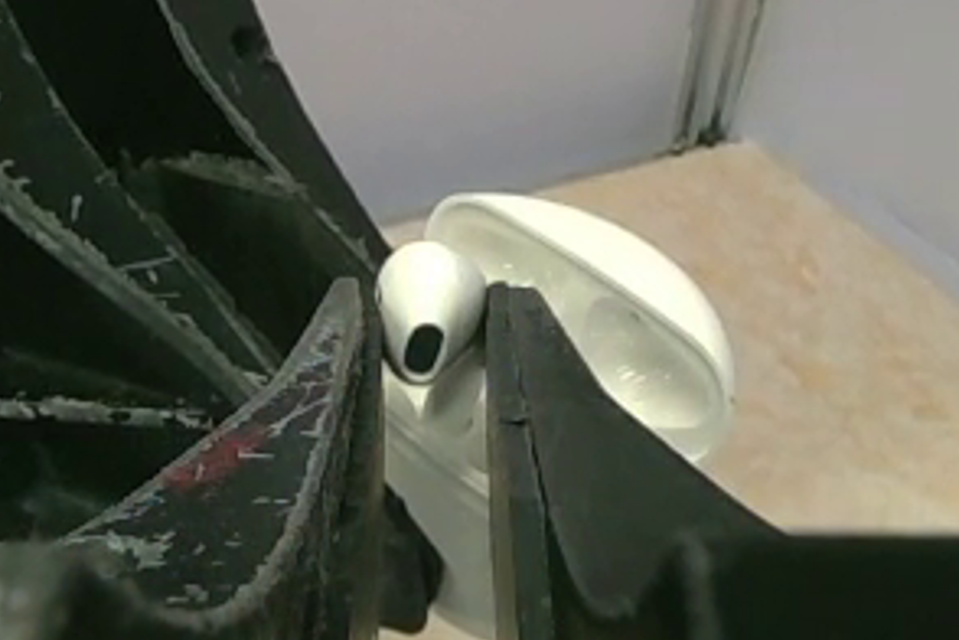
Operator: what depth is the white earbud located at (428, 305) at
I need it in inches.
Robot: 5.4in or so.
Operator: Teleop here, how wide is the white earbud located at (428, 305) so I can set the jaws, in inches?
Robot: Roughly 0.4in.
